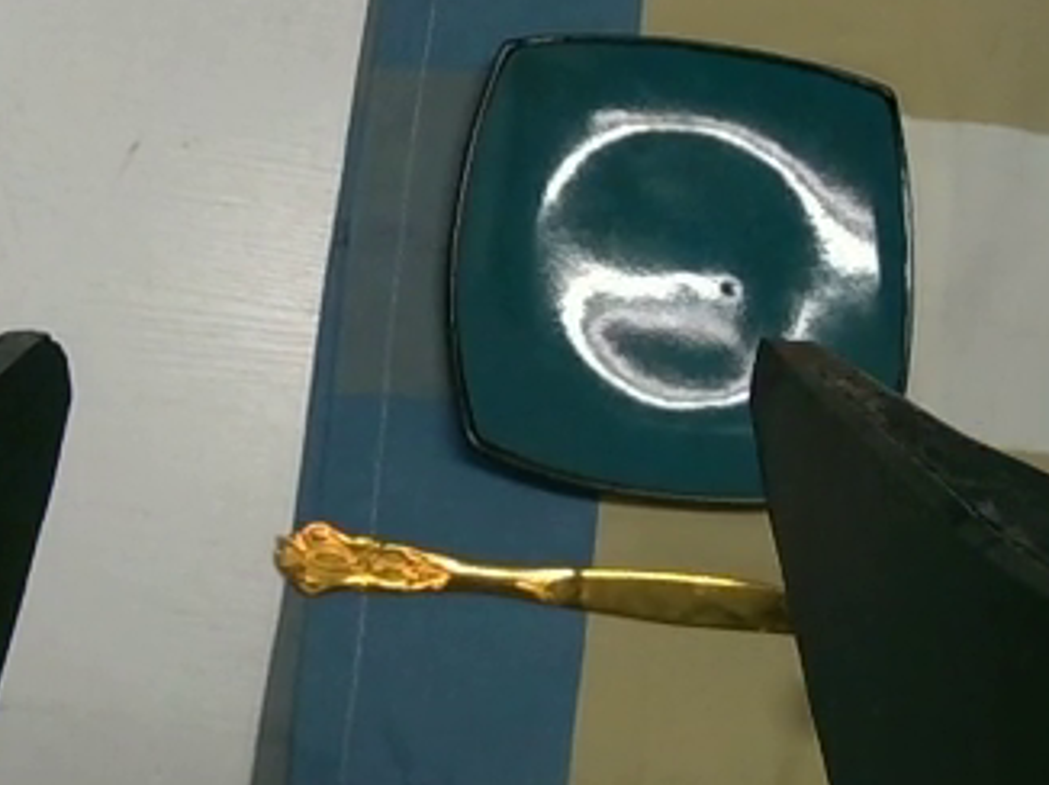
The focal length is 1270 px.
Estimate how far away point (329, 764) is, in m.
0.464
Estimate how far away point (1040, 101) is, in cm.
55.0
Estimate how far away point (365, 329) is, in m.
0.502
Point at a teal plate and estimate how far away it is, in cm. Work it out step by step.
Position in the image: (683, 262)
Endpoints: (659, 504), (705, 46)
Span in the image = sqrt((705 - 659)^2 + (504 - 46)^2) = 460 px
Real span ≈ 18.4 cm
Distance from the camera = focal length * real span / span in the image = 1270 * 18.4 / 460 = 50.8 cm
